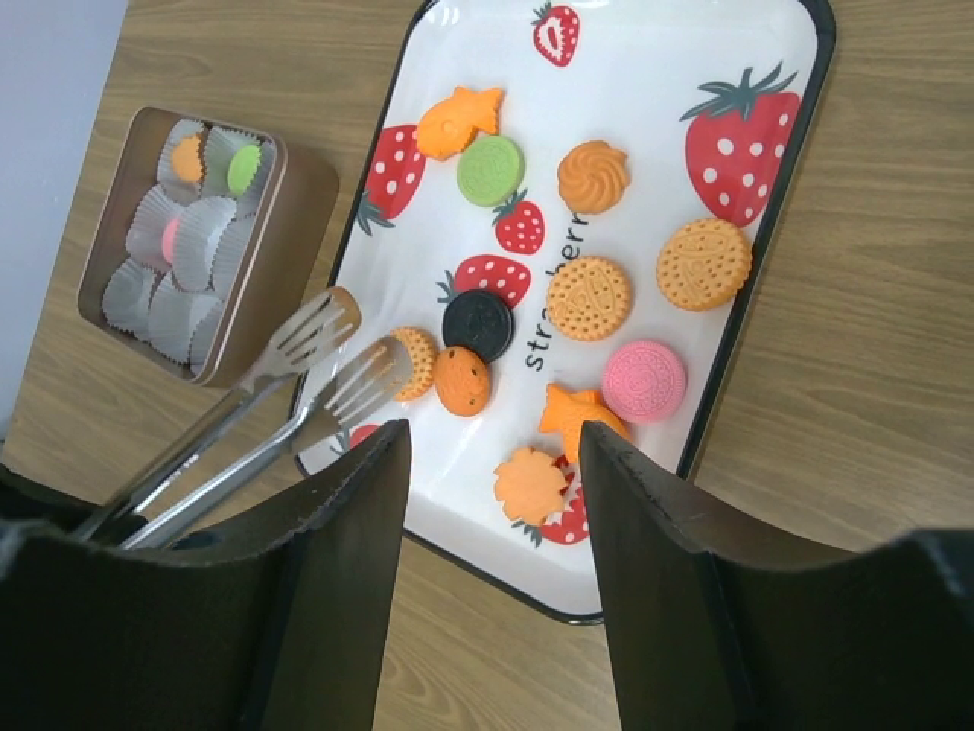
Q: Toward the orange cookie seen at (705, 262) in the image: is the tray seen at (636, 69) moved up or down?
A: down
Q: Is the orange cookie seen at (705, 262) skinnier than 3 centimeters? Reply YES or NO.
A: NO
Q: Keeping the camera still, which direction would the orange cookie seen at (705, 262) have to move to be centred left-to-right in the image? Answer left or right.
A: left
